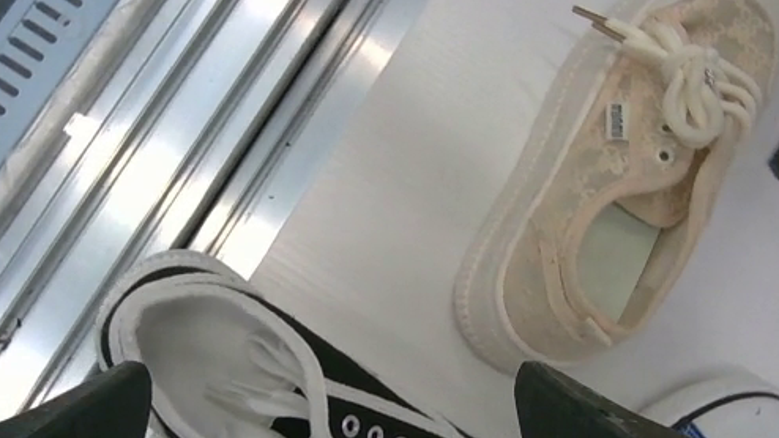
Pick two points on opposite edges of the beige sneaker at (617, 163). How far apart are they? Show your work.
True size: about 9.6 cm
Endpoints: (535, 126), (712, 206)
Size in pixels = sqrt((712 - 535)^2 + (206 - 126)^2) = 194 px
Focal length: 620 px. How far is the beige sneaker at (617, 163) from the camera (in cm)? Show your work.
Distance from the camera = focal length * true size / size in pixels = 620 * 9.6 / 194 = 30.7 cm
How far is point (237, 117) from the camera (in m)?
0.32
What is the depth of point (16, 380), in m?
0.30
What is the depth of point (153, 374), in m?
0.24
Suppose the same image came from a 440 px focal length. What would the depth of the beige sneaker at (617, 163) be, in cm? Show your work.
Distance from the camera = focal length * true size / size in pixels = 440 * 9.6 / 194 = 21.8 cm
